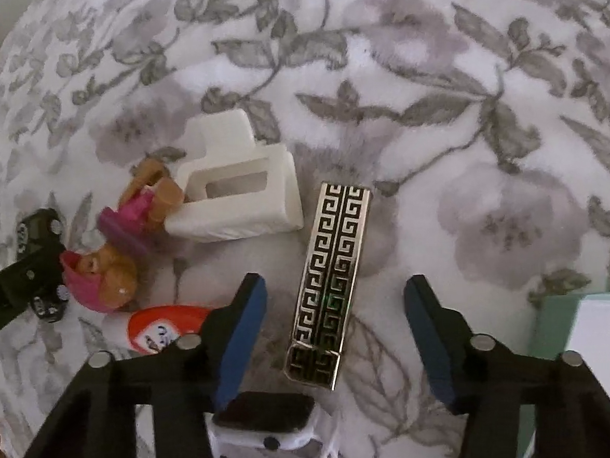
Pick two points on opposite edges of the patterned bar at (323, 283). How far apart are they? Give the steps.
Physical size: about 1.9 cm
Edge pixels: (302, 279), (352, 289)
Size in the image = sqrt((352 - 302)^2 + (289 - 279)^2) = 51 px
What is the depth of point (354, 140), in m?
0.144
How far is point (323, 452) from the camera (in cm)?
8.9
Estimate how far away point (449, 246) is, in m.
0.127
